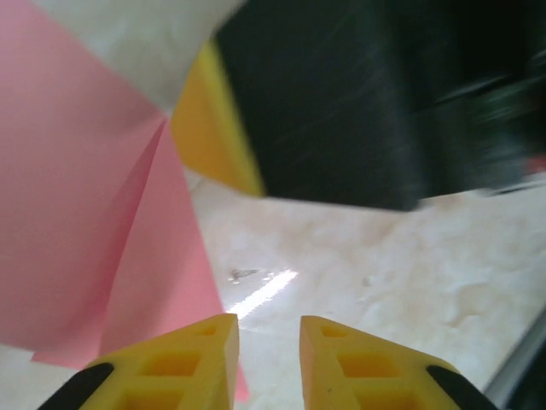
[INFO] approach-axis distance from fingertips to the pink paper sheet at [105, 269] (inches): 1.4
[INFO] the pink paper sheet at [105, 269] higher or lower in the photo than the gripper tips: higher
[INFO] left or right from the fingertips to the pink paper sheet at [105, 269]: left
